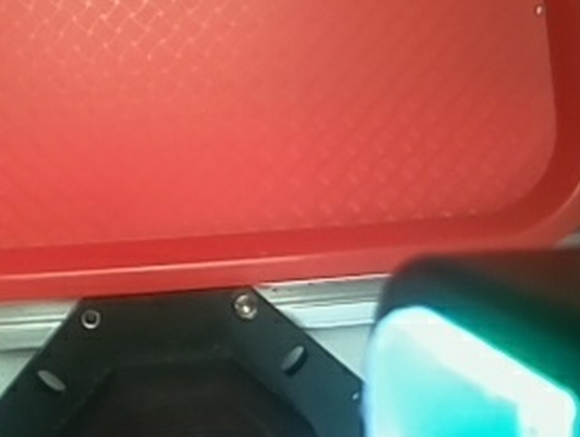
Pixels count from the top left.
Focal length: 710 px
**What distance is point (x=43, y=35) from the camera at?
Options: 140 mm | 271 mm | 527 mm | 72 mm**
271 mm

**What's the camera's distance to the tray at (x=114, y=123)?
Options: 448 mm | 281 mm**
281 mm

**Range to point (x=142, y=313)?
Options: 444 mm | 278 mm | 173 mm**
278 mm

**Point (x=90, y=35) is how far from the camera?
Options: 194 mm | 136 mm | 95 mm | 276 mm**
276 mm

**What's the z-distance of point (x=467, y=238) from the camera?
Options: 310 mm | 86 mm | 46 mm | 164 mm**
310 mm

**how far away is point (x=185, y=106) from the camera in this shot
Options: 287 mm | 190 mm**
287 mm

